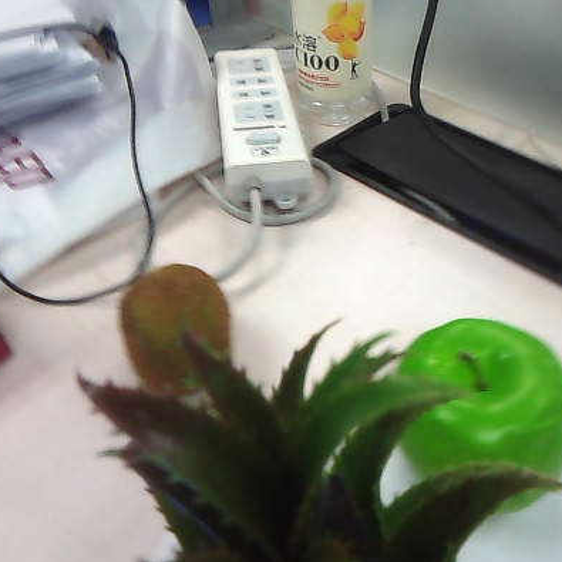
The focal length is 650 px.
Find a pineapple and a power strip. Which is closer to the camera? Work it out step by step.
Pineapple: pixel (263, 481), depth ≈ 9.7 cm
Power strip: pixel (263, 150), depth ≈ 43.3 cm
Compare the depths: 9.7 < 43.3
Answer: pineapple
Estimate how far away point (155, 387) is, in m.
0.33
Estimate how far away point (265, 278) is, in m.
0.41
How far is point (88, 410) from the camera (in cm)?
33.3
